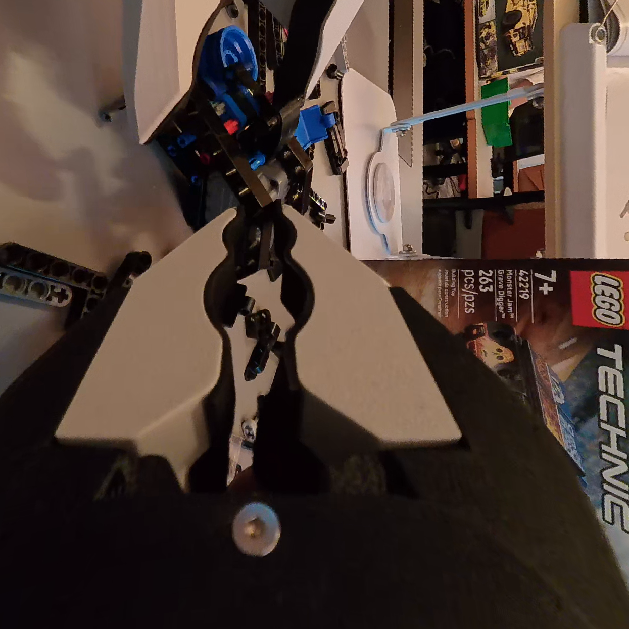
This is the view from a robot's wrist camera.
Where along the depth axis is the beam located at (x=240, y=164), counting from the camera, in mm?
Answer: 132 mm.
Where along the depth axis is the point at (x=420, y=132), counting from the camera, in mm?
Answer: 602 mm.
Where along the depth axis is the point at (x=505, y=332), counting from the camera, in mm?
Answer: 256 mm.
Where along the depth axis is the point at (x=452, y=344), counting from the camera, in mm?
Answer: 87 mm.
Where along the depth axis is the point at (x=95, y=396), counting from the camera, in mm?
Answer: 68 mm.
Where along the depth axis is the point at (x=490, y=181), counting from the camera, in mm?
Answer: 1977 mm.
